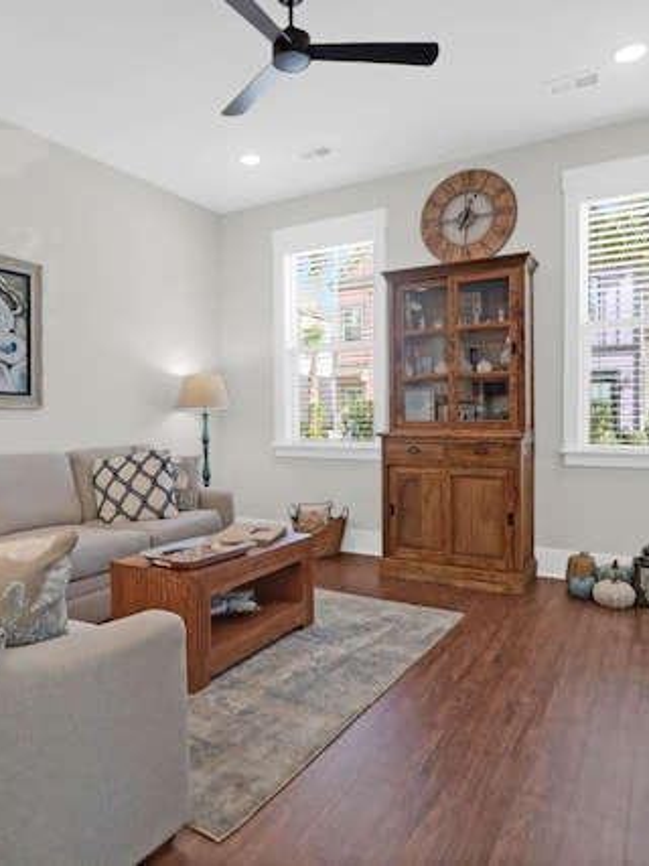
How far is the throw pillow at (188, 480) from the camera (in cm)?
421.9
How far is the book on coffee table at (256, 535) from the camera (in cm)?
302.1
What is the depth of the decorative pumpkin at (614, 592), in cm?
344.8
